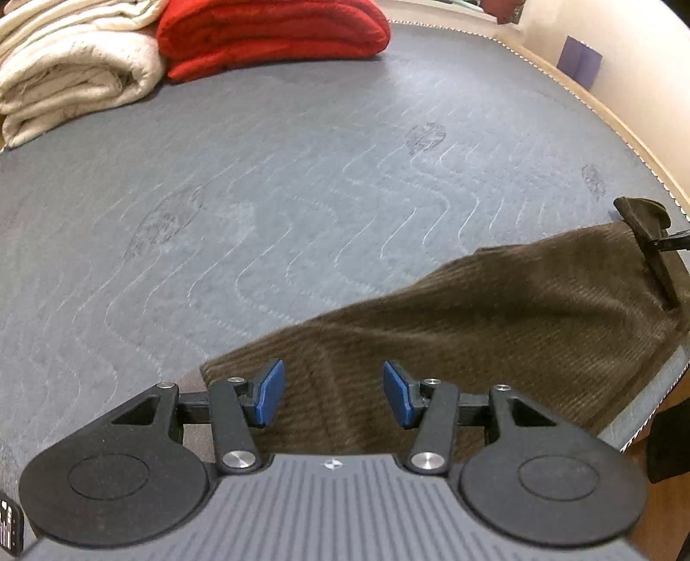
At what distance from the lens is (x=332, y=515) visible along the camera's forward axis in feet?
0.15

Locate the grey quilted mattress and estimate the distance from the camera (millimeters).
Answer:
[301,172], 454 millimeters

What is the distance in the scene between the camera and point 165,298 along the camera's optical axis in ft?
1.09

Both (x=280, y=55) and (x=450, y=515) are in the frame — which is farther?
(x=280, y=55)

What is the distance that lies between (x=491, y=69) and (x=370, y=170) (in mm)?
867

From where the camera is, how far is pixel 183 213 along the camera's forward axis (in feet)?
1.32

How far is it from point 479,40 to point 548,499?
1.81 metres

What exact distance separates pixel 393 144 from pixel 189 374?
0.46 metres

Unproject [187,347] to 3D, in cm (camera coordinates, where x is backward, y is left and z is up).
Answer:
(-30.3, 15.3, -6.3)

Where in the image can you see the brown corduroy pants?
(495,311)

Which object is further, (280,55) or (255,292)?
(280,55)

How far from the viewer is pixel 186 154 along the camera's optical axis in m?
0.48

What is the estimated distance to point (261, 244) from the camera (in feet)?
1.24

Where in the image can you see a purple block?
[579,60]

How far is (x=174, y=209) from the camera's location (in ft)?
1.33

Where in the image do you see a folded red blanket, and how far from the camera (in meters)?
(276, 34), 0.622 meters

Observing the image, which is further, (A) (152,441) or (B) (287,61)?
(B) (287,61)

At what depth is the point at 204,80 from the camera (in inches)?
25.80

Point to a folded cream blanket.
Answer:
(73, 73)

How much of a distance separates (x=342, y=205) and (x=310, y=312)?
0.16 metres

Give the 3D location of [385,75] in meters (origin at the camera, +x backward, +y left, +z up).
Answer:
(-0.697, -0.117, 0.524)

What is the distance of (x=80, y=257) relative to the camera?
352 millimetres
